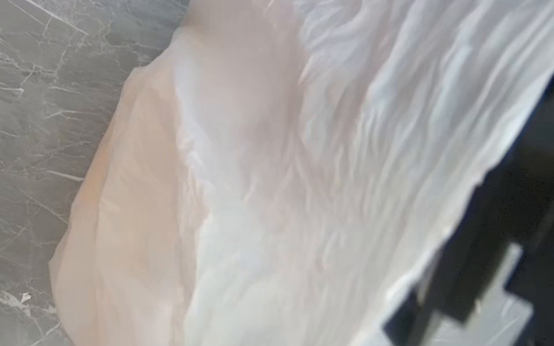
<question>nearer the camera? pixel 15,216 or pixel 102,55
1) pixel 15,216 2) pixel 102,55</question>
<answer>1)</answer>
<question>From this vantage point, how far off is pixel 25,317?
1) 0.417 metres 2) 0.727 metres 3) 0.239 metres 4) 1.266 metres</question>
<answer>3)</answer>
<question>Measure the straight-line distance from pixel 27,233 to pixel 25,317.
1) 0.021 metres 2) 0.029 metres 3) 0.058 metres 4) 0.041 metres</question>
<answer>3)</answer>
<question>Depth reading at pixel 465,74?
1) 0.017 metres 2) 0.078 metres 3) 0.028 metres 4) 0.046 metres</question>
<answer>2)</answer>
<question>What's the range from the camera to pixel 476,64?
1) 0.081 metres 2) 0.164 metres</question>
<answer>1)</answer>
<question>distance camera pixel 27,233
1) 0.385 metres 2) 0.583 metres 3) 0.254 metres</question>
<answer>3)</answer>
